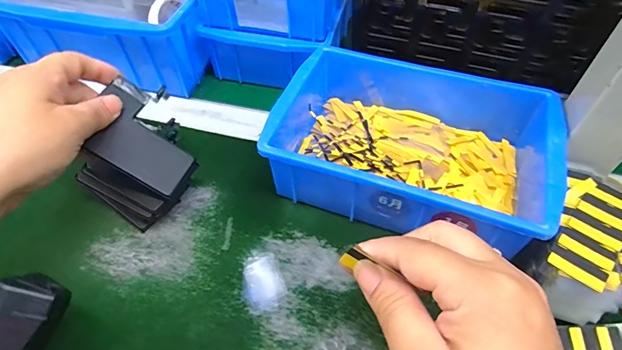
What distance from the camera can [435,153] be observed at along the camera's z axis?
0.31 meters

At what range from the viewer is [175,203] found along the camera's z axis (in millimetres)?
310

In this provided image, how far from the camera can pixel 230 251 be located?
28.4cm

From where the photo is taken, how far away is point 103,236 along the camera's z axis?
0.29 metres

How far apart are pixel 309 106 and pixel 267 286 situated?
0.15 m

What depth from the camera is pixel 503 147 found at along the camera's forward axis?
32.8cm

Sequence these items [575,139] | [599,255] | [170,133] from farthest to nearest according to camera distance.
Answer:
[170,133], [575,139], [599,255]

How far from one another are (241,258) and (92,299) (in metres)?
0.10

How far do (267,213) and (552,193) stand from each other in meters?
0.20

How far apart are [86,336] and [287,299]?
0.427 ft

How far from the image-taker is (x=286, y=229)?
0.968 feet

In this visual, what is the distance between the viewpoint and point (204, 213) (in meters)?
0.31

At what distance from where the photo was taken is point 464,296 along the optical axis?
14.1cm

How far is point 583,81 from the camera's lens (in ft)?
0.89

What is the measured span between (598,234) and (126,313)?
0.995 ft

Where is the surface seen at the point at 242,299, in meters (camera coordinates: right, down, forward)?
(-0.047, 0.084, 0.260)

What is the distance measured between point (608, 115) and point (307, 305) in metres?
0.23

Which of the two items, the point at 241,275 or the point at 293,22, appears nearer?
the point at 241,275

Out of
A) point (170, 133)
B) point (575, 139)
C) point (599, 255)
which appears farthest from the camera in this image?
point (170, 133)

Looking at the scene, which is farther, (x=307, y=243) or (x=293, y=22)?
(x=293, y=22)

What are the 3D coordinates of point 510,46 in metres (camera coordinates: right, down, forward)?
(0.164, -0.106, 0.315)

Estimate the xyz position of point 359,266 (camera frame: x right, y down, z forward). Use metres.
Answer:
(0.023, 0.044, 0.184)

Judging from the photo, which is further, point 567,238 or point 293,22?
point 293,22
